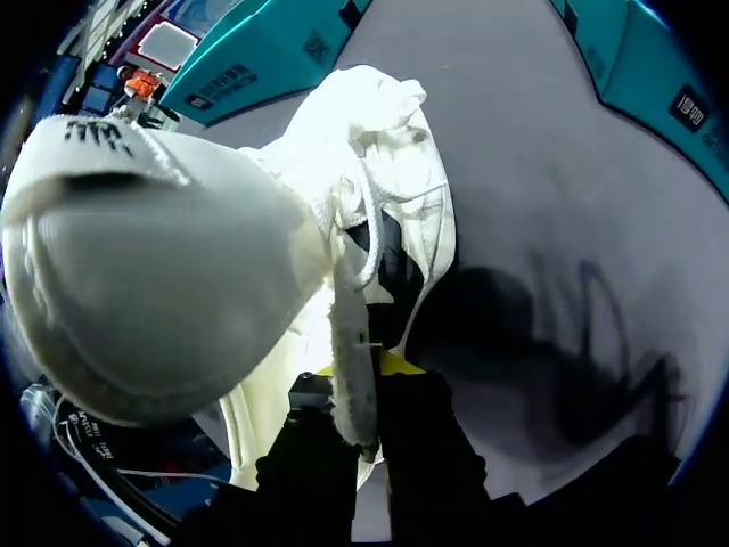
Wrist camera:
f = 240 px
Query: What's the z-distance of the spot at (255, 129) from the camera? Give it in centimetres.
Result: 29.4 centimetres
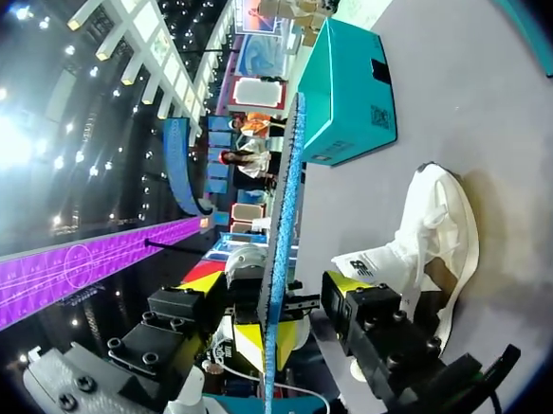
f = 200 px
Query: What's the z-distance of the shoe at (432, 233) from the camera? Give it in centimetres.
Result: 16.5 centimetres
